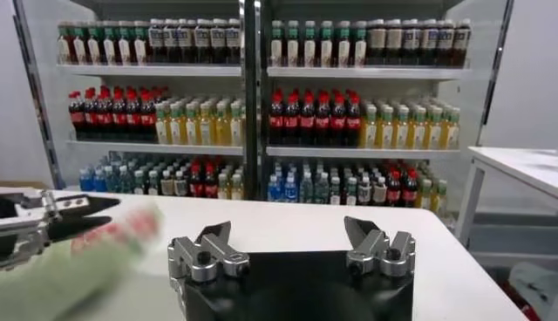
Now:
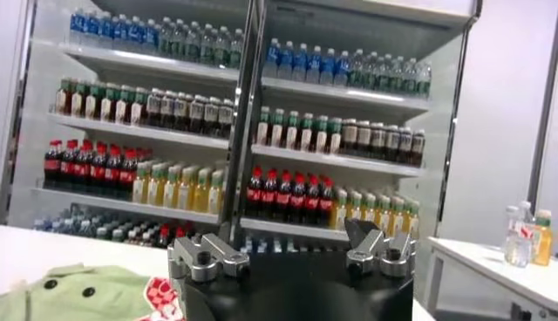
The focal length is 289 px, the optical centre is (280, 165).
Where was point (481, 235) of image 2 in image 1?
[534, 134]
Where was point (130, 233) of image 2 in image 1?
[164, 173]
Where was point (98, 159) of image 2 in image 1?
[117, 105]
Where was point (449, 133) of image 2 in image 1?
[503, 19]
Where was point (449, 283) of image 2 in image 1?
[491, 186]
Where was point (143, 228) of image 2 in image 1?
[176, 167]
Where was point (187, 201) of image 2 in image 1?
[211, 136]
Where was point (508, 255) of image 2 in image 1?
out of view
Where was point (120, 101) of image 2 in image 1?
[122, 40]
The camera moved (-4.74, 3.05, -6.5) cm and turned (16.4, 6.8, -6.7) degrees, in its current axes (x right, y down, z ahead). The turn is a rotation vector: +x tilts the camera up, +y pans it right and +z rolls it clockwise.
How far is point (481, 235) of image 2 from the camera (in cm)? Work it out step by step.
In image 1: (534, 134)
Lens distortion: small
Corrected for the turn = (534, 134) rotated by (-16.4, -6.8, 6.7) degrees = (481, 243)
Disparity in y = 243 - 235 = 8 px, too small to triangulate
Depth ~ 204.1 cm
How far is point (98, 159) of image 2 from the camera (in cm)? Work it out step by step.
In image 1: (117, 105)
Lens distortion: small
Corrected for the turn = (117, 105) rotated by (-16.4, -6.8, 6.7) degrees = (78, 166)
Disparity in x = 78 - 98 = -20 px
Pixels from centre = 78 - 280 = -202 px
Depth = (focal length * move right - pixels from centre * move ahead) / disparity = (289 * (-4.74) - (-202) * (-6.5)) / (-20) = (-1369.86 - 1313) / (-20) = -2682.86 / (-20) = 134.1 cm
